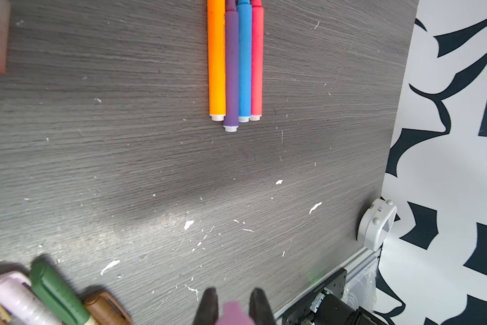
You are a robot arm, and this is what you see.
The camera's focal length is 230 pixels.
How long is the green cap at (51, 290) please?
Options: 3.5 inches | 2.3 inches

2.3 inches

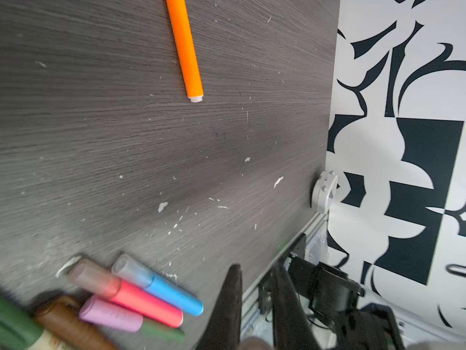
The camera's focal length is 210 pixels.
How long is the pen cap at (89, 276) please?
Options: 7.1 inches | 1.5 inches | 3.3 inches | 0.7 inches

1.5 inches

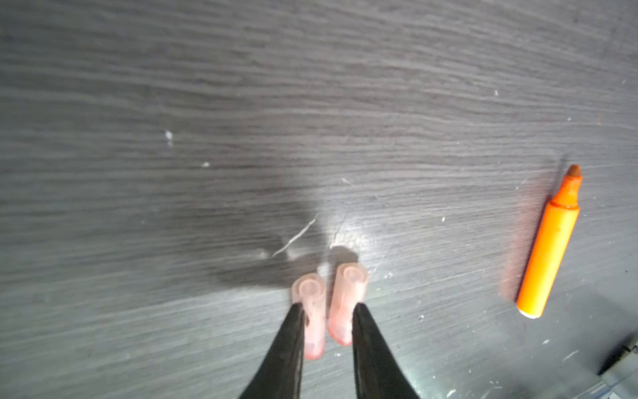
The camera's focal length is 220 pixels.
How long is the orange pen at (561, 209) please?
Options: 4.6 inches | 13.7 inches | 6.6 inches | 9.5 inches

4.6 inches

